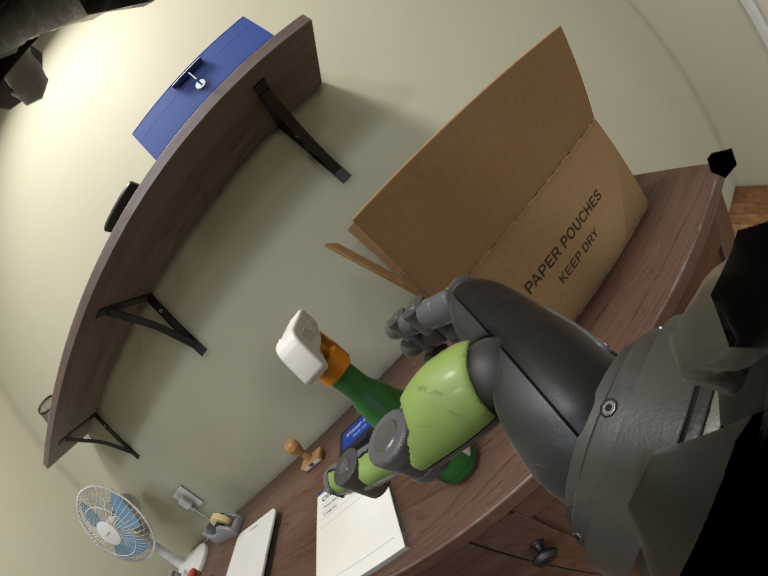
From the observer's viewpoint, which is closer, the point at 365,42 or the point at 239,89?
the point at 239,89

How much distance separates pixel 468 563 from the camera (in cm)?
23.7

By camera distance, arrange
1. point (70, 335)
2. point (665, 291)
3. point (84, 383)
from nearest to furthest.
point (665, 291), point (70, 335), point (84, 383)

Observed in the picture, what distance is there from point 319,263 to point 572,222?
456mm

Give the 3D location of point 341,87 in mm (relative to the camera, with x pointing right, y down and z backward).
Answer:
(-88, -417, -550)

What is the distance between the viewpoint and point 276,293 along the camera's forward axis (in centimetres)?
60.0

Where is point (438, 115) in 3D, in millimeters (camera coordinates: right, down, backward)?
(115, -363, -580)

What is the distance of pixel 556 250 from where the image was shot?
282 mm

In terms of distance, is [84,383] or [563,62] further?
[84,383]

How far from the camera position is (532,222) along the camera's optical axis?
0.903ft

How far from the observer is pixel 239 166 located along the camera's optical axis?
21.51 inches

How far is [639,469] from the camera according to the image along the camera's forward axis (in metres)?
0.031

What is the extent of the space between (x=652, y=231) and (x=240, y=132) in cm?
62.2

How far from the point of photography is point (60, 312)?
0.534 m

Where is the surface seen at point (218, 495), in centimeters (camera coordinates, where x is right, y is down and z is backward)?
(-47.0, 58.9, -65.8)

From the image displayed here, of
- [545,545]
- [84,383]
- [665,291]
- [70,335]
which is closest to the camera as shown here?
[665,291]

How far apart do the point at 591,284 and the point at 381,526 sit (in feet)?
1.174

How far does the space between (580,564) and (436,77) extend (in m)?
0.962

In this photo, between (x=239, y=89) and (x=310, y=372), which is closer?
(x=310, y=372)

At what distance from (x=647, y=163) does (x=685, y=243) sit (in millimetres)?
741

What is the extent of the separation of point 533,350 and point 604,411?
27 millimetres

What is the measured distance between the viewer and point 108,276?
1.209ft

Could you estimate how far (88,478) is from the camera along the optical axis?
23.96 inches
